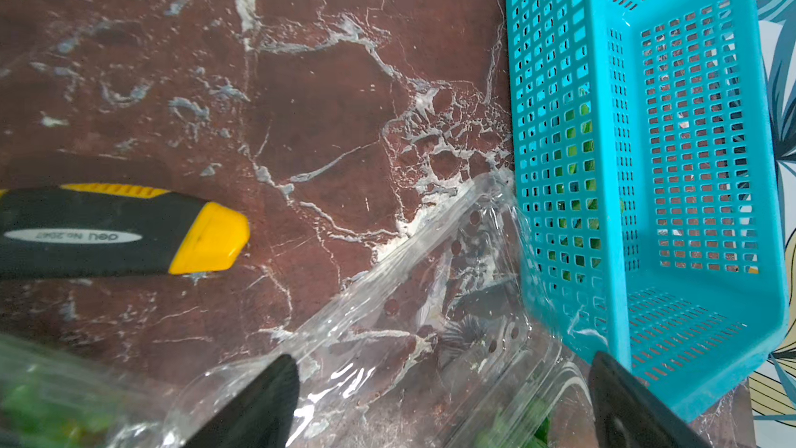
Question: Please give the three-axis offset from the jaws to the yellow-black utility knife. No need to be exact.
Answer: 5 inches to the left, 1 inch up, 2 inches forward

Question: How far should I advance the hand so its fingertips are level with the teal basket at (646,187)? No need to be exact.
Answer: 10 inches

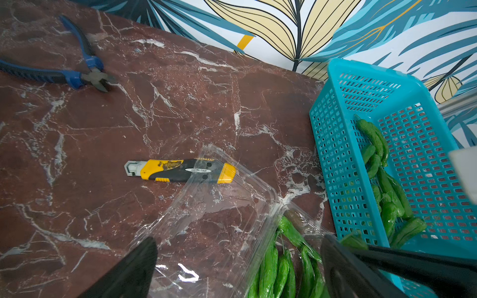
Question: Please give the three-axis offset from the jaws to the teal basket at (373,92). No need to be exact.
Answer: 12 inches to the right, 1 inch up, 13 inches forward

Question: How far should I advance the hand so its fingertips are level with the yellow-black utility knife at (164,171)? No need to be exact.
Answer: 5 inches

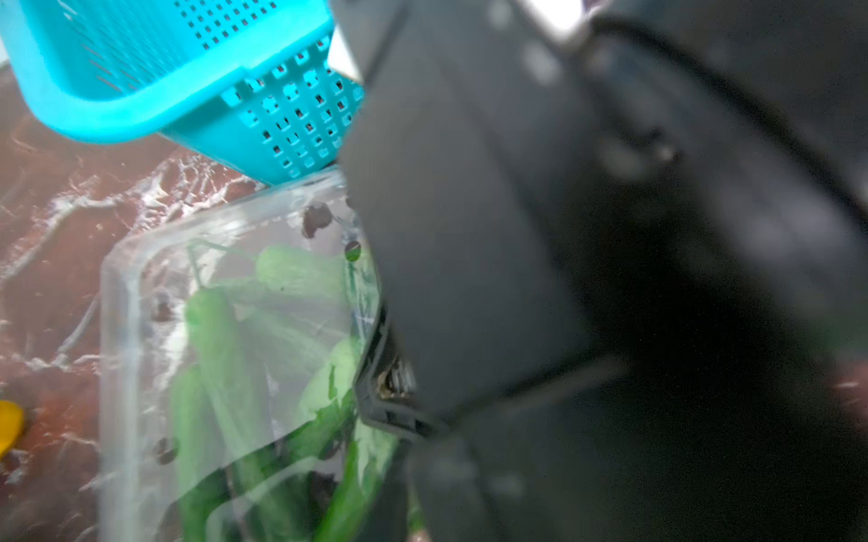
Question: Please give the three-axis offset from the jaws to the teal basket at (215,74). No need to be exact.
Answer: 3 inches to the left, 4 inches up, 2 inches forward

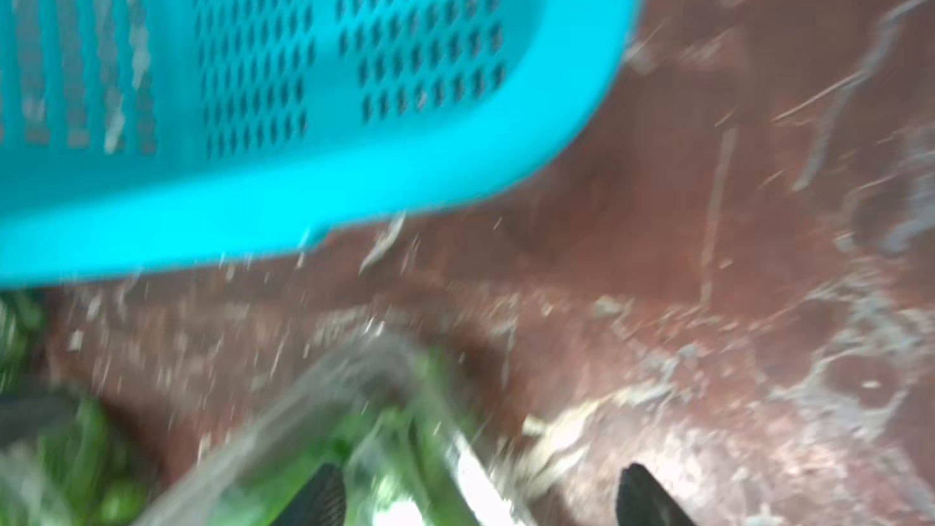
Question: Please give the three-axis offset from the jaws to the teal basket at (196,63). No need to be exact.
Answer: 6 inches to the left, 2 inches up, 7 inches forward

